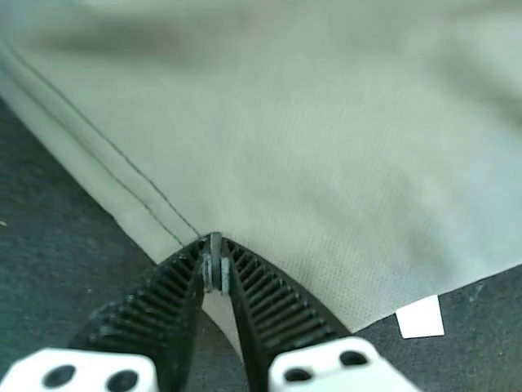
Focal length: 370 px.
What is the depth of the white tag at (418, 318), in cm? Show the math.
Actual size: about 1.9 cm
Edges: (398, 322), (440, 314)
Apparent size = sqrt((440 - 398)^2 + (322 - 314)^2) = 43 px
Depth = focal length * actual size / apparent size = 370 * 1.9 / 43 = 16.3 cm
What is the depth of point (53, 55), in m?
0.133
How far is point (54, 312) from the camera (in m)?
0.164
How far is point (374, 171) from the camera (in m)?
0.146
